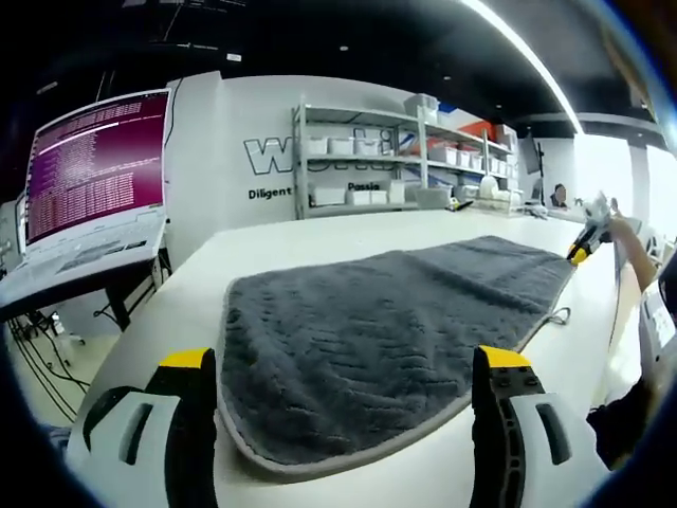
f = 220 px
Point (x=384, y=344) and point (x=374, y=182) differ in depth, and the closer of them is point (x=384, y=344).
Taking depth into account, point (x=270, y=162) and point (x=212, y=365) are 275 centimeters apart.
In the comparison between point (x=213, y=128) and point (x=212, y=365), the closer to the camera is point (x=212, y=365).
The camera is separated from point (x=352, y=339) by 20 centimeters.
